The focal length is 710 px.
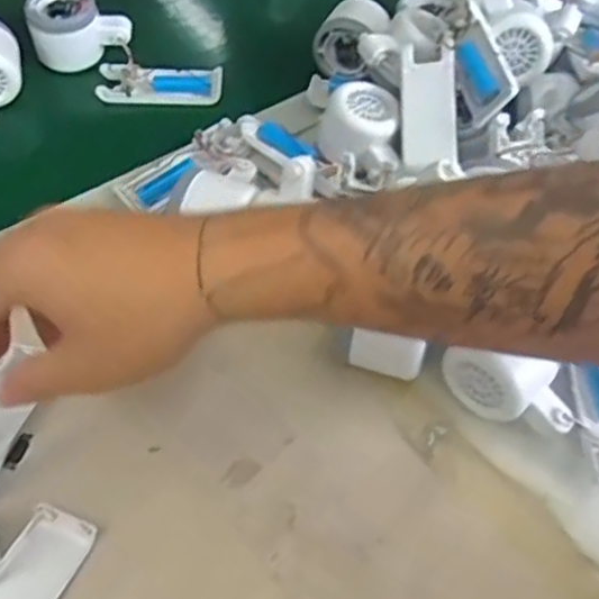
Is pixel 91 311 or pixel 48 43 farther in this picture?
pixel 48 43

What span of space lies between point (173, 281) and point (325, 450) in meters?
0.187

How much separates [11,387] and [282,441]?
16.7 centimetres

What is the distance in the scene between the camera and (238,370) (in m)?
0.468

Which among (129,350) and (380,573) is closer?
(129,350)

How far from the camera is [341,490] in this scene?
42.3 centimetres

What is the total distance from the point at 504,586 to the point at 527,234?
8.84 inches

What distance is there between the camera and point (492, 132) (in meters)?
0.480

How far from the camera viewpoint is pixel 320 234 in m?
0.289

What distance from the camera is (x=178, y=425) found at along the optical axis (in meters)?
0.445

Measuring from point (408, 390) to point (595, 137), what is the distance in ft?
0.687

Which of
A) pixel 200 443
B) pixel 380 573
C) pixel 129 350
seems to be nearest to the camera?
pixel 129 350

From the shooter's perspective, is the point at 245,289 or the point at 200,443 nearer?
the point at 245,289

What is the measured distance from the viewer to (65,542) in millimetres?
396

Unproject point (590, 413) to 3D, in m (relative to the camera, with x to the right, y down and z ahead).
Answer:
(0.184, 0.072, 0.446)

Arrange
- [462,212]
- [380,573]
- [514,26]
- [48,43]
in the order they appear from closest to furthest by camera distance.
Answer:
[462,212]
[380,573]
[514,26]
[48,43]

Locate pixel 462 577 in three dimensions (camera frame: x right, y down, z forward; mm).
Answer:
(92, 156, 399)

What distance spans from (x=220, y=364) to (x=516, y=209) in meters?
0.249

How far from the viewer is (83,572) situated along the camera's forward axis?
0.392m

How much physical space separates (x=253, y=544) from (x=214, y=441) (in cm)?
6.8

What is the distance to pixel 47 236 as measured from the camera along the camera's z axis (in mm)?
304

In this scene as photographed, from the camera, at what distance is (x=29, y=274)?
30.8 cm

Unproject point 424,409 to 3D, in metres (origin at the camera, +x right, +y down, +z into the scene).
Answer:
(0.080, 0.071, 0.457)
